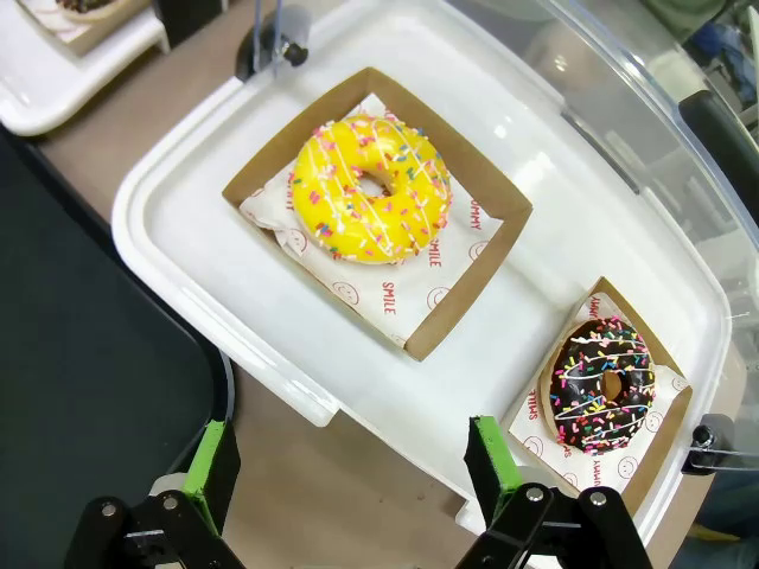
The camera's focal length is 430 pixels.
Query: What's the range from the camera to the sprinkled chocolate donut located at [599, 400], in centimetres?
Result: Close to 24.4 centimetres.
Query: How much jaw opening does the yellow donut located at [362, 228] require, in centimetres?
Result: I'd say 9.0 centimetres.
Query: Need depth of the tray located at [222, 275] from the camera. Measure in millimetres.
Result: Looks like 234 millimetres.
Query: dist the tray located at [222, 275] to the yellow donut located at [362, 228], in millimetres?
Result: I get 85 millimetres.
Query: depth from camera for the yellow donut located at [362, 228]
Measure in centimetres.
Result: Somewhere near 22.5 centimetres.
